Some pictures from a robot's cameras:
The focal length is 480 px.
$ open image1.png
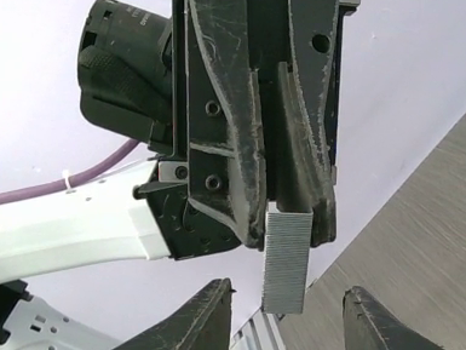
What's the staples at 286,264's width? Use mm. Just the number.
12
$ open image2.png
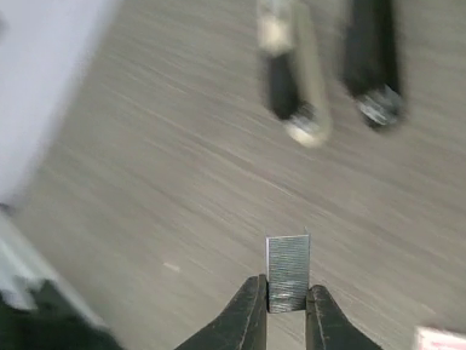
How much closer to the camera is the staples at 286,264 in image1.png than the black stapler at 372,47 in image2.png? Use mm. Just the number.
210
